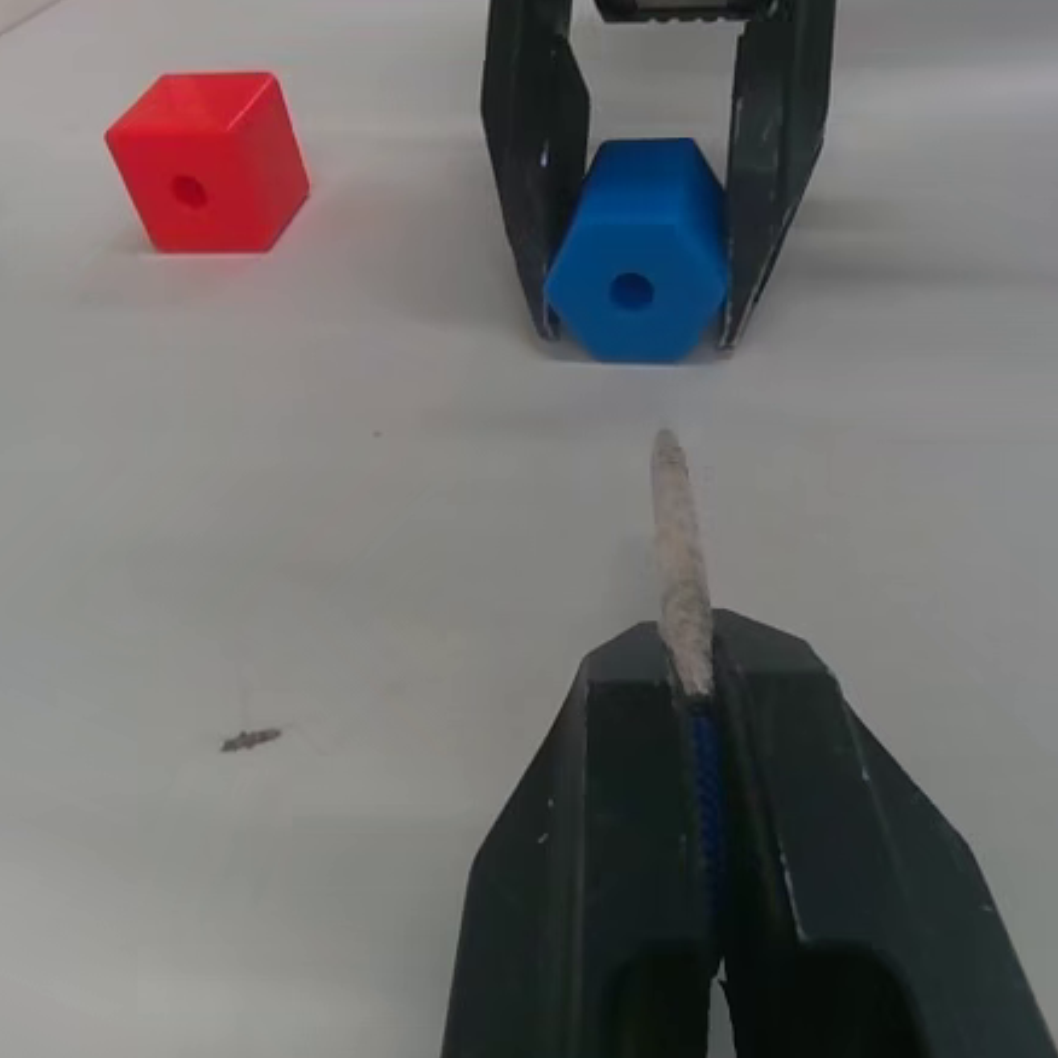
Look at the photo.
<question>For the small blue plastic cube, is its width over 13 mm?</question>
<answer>yes</answer>
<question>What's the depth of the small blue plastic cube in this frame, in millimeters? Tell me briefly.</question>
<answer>Roughly 156 mm from the viewpoint.</answer>
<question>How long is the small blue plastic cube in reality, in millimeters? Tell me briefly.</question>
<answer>Best guess, 40 mm.</answer>
